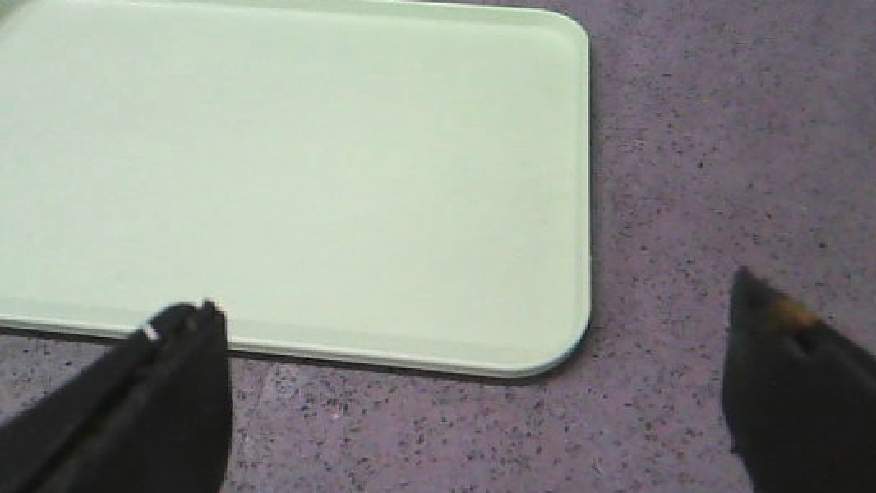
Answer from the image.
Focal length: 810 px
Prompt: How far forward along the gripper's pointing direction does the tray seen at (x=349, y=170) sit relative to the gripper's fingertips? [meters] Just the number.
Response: 0.280

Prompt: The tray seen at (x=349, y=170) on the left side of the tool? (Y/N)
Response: Y

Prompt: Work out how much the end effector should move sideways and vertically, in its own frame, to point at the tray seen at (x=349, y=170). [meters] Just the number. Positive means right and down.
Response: (-0.059, 0.091)

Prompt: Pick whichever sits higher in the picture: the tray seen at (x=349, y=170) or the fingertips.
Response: the tray seen at (x=349, y=170)

